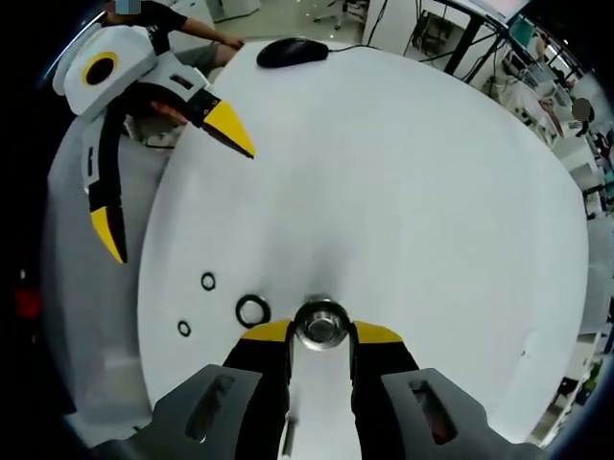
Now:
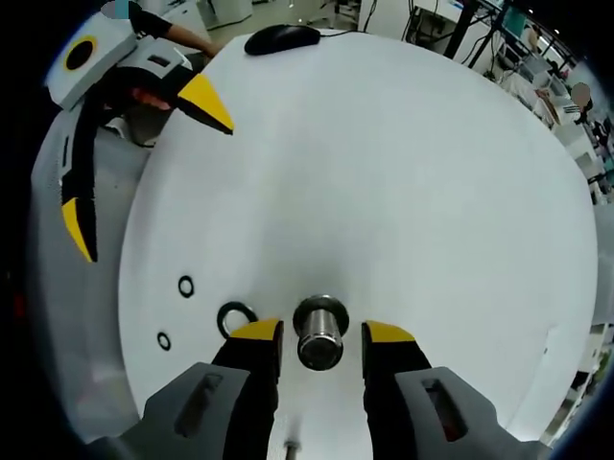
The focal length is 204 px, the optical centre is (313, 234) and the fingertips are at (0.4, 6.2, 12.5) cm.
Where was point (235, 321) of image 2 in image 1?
[251, 310]
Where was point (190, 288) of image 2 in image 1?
[212, 283]
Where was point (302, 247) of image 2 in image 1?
[309, 252]
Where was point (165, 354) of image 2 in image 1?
[185, 340]
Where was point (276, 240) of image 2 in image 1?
[287, 245]
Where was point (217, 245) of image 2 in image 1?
[236, 248]
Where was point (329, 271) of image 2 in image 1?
[330, 271]
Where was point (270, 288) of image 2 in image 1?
[281, 284]
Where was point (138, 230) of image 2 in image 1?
[159, 231]
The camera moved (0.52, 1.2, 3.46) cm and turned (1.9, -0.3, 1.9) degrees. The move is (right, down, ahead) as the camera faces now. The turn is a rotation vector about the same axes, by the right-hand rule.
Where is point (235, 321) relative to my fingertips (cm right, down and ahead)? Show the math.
Match in image 1: (251, 310)
Lens distortion: too large to triangulate
Depth ≈ 13.7 cm
Right of the camera ≈ -6.0 cm
Down from the camera ≈ 6.6 cm
Offset = (right, down, depth) - fingertips = (-6.0, 6.6, 13.7) - (0.4, 6.2, 12.5) = (-6.4, 0.4, 1.2) cm
Would closing now pinch that exact spot? no
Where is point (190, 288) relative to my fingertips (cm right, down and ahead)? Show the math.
Match in image 1: (212, 283)
Lens distortion: too large to triangulate
Depth ≈ 14.3 cm
Right of the camera ≈ -10.3 cm
Down from the camera ≈ 4.5 cm
Offset = (right, down, depth) - fingertips = (-10.3, 4.5, 14.3) - (0.4, 6.2, 12.5) = (-10.7, -1.7, 1.8) cm
Would closing now pinch that exact spot? no
